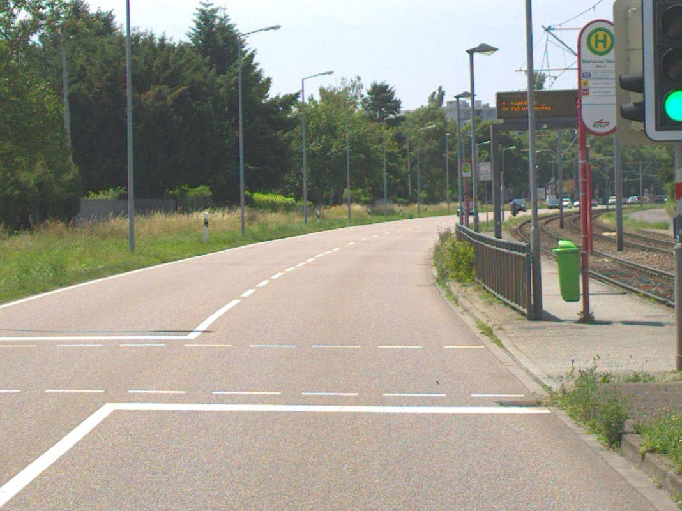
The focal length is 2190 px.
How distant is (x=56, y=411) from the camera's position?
52.8ft

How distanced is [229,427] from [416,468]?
2.60m

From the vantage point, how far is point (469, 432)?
48.9 ft

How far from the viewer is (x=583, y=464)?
13.0m

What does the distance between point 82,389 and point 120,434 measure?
3616mm

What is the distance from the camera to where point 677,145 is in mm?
20175

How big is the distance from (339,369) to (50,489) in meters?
8.83

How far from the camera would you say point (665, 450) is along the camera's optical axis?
1263 centimetres

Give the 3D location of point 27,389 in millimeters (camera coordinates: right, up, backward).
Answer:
(-2579, -1096, -17979)

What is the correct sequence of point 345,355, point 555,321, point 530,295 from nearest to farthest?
point 345,355 < point 555,321 < point 530,295

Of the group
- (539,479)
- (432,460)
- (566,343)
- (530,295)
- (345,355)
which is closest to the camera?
(539,479)

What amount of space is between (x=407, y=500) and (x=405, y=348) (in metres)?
11.9

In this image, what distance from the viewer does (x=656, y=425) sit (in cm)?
1380

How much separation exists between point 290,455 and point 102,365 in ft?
23.9

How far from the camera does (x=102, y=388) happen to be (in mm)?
18088

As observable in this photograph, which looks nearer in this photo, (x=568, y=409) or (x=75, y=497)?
(x=75, y=497)

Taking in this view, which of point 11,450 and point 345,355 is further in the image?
point 345,355

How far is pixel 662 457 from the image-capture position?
41.9 ft

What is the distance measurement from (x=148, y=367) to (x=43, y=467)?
7.75 metres

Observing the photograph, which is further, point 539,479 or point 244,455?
point 244,455

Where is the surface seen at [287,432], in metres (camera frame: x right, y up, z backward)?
(-0.36, -1.19, -14.78)

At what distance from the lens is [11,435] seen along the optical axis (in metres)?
14.4

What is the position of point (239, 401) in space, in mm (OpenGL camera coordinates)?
(-785, -1128, -16977)
